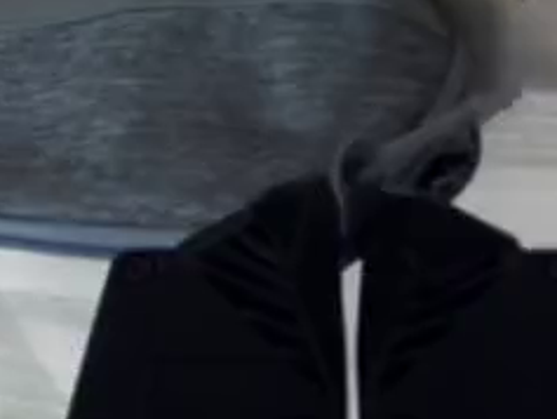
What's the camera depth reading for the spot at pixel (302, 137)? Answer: Around 22.4 cm.
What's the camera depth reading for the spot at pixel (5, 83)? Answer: Around 28.7 cm.
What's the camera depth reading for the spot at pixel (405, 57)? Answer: Around 22.5 cm.
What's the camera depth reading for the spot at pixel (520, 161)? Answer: Around 27.6 cm.
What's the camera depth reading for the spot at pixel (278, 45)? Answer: Around 23.4 cm.
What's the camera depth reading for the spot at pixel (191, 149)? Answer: Around 23.3 cm.
